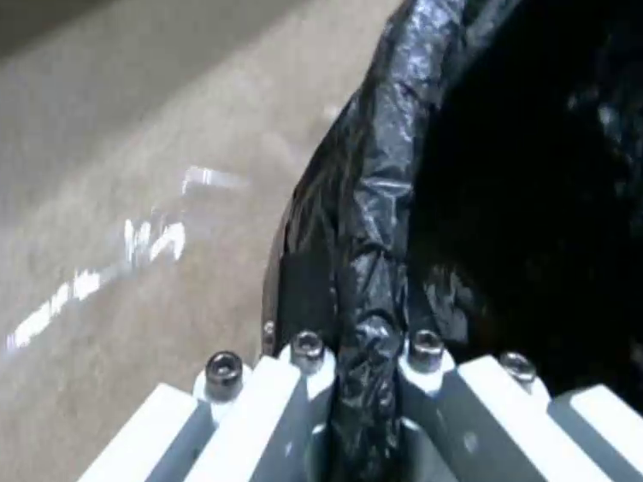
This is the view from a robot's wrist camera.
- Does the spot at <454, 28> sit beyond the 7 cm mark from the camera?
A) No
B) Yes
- B)
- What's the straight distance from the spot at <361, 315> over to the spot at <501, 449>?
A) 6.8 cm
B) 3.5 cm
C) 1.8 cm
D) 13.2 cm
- B)
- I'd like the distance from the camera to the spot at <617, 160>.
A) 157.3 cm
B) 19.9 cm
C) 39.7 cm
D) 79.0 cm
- B)
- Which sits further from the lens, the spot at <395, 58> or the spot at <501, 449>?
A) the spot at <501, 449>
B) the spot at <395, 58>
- B)
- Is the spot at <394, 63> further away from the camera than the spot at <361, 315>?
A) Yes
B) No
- A)
